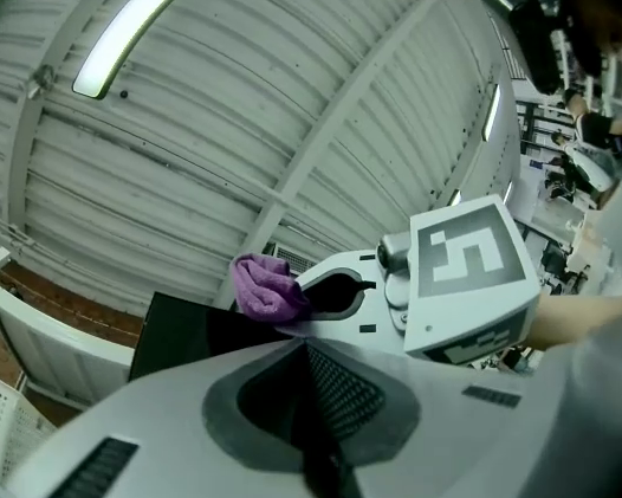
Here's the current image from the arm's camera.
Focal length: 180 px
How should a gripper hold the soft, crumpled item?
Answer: Pinch a fold gently.
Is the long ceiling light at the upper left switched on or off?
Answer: The ceiling light is switched on.
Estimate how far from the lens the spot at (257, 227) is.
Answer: Approximately 1.19m.
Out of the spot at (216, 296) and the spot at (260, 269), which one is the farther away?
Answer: The spot at (216, 296).
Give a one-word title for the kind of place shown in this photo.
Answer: Workshop
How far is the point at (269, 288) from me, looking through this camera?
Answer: Approximately 0.13m.
